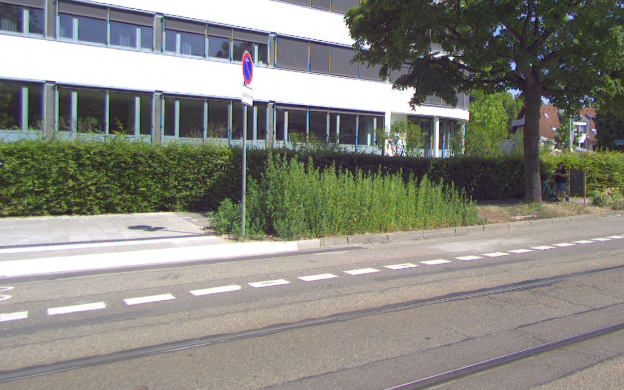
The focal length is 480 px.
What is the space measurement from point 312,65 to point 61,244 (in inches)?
696

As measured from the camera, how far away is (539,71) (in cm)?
1600

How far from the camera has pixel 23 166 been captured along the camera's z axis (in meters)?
11.1

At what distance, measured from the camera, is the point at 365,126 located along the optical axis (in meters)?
26.2

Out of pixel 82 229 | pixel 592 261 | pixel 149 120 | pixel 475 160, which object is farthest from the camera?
pixel 149 120

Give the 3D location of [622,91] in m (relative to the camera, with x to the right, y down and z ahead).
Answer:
(10.83, -3.43, 16.03)

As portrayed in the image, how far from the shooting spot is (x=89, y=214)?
11.0m

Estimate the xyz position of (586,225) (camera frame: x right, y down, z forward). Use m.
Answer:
(6.62, 0.70, 11.30)

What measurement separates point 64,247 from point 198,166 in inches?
233

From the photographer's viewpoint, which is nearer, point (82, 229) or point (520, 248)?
point (520, 248)

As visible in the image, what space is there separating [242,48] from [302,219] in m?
3.31

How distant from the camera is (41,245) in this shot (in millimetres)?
7429

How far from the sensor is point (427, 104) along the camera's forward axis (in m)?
27.3

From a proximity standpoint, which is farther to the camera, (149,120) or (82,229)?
(149,120)

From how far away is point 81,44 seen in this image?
1848cm

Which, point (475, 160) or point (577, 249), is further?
point (475, 160)

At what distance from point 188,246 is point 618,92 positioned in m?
15.7

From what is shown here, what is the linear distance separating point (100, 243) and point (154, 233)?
1.03m

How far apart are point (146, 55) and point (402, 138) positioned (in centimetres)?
1448

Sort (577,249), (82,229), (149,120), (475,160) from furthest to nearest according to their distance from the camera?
(149,120) > (475,160) > (82,229) > (577,249)

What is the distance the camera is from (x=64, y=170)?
37.6ft

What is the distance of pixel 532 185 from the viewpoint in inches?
570

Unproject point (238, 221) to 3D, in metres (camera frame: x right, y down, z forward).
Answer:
(-1.42, 0.49, 9.43)
